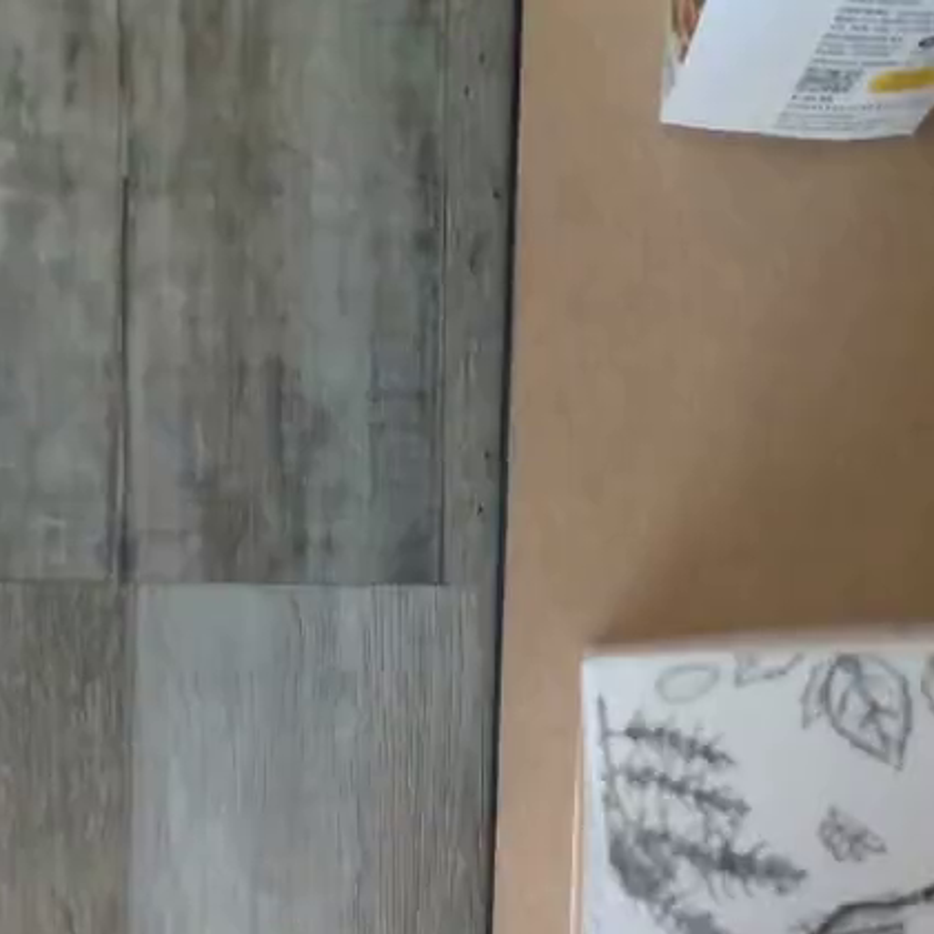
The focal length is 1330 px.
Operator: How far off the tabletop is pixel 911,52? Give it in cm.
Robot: Approx. 4.8 cm
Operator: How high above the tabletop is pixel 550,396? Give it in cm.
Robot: Approx. 0.0 cm
